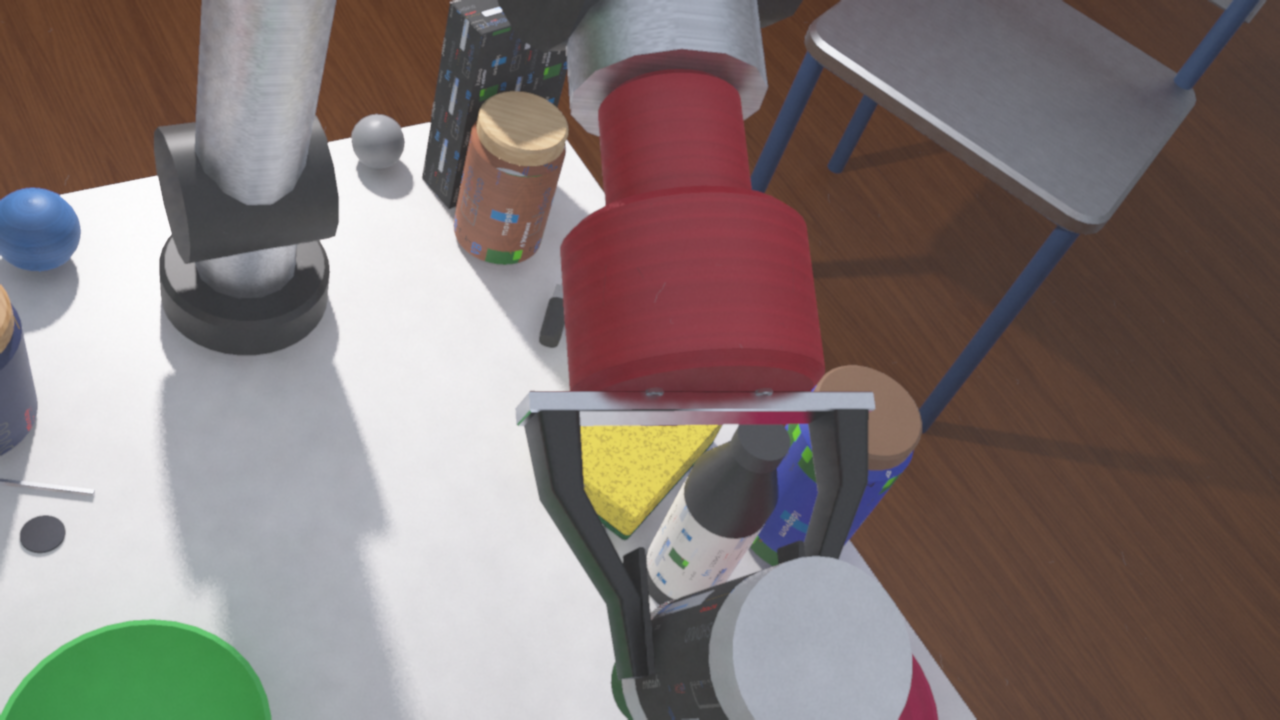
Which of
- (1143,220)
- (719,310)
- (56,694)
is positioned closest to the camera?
(719,310)

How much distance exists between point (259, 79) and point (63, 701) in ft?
1.086

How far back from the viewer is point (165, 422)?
0.748 m

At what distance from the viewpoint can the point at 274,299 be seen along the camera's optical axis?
782 millimetres

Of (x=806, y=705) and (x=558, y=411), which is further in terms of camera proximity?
(x=558, y=411)

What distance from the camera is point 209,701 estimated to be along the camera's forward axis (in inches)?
25.31

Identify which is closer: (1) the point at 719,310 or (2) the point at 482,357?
(1) the point at 719,310

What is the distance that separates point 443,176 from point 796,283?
23.63 inches

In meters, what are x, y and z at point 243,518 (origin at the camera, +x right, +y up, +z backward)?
(-0.236, -0.094, -0.723)

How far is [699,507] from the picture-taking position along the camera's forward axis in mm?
679

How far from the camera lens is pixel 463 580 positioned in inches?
28.94

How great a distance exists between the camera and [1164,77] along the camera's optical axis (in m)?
1.672

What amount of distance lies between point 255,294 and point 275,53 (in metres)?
0.223

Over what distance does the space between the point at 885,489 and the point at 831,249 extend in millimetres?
1288

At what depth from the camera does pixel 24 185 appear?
1.639 meters

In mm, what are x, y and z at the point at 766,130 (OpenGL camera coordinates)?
(221, 400, -2120)

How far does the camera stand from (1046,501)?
176.5 centimetres
